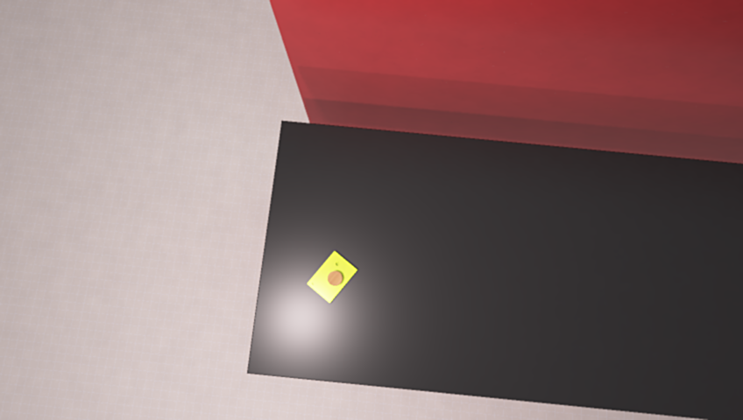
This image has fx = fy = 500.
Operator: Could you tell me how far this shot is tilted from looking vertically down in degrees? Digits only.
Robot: 11
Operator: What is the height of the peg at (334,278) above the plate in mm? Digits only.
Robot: 16
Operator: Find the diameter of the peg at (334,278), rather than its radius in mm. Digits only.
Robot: 32
